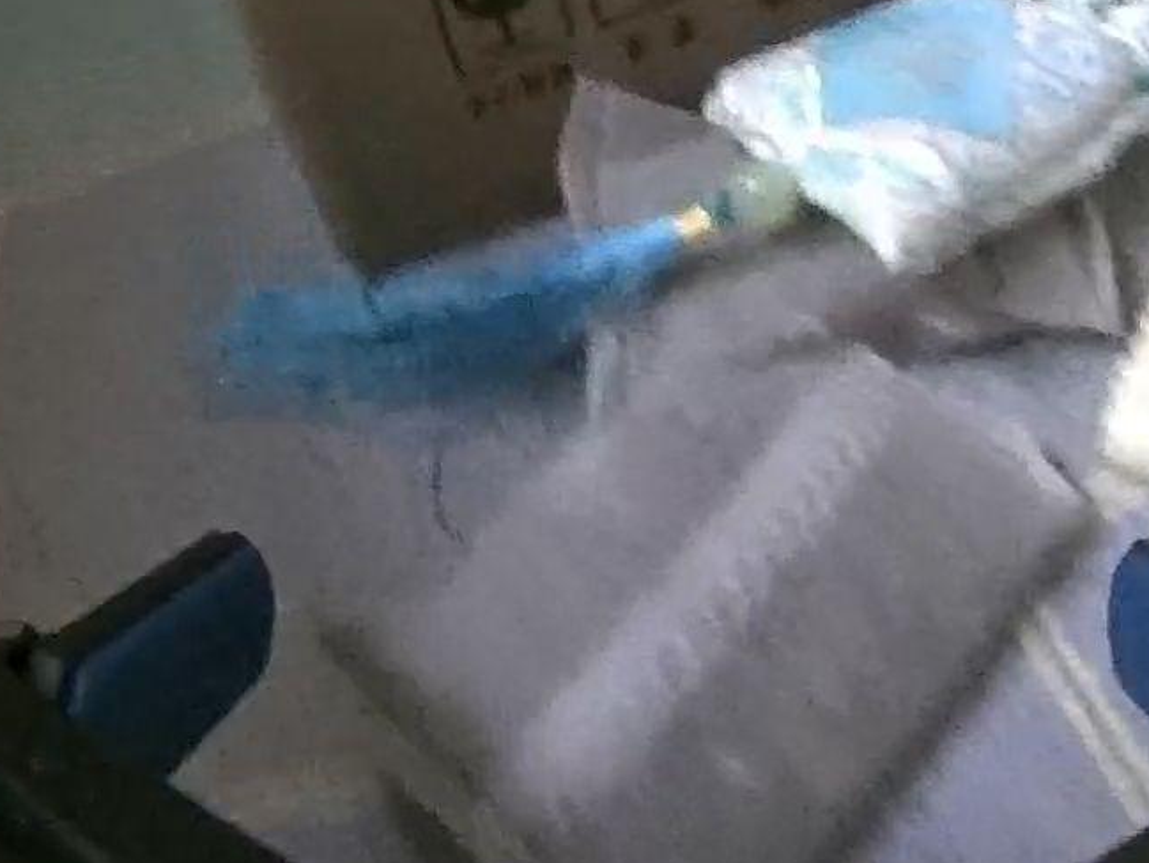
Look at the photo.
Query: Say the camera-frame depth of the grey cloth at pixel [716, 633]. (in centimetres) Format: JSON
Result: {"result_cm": 14.4}
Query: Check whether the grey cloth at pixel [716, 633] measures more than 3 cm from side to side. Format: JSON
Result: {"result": true}
